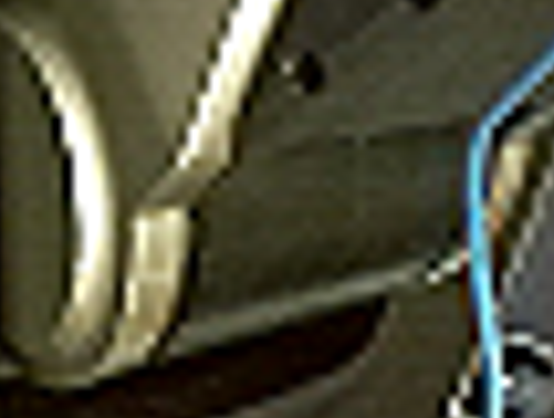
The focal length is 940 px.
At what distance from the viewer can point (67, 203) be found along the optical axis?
0.250 m

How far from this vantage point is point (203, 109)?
0.232 metres

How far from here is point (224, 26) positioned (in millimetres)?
224

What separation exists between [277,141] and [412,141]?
0.084 m

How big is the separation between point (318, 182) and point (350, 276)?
4.5 centimetres

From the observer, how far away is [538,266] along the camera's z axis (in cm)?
127.0

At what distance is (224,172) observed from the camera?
10.23 inches

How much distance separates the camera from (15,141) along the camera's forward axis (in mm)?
264

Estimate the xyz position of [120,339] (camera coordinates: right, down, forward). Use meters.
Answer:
(-0.044, 0.037, 0.261)

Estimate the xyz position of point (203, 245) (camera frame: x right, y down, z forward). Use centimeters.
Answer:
(-2.1, 1.0, 26.6)

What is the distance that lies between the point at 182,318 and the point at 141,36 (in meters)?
0.082

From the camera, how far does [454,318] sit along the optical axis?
0.511 meters

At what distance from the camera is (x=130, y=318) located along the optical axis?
258mm

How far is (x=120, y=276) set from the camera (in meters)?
0.255

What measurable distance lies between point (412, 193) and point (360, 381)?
166 mm

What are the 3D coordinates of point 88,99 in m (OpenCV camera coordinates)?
(-0.050, -0.029, 0.249)
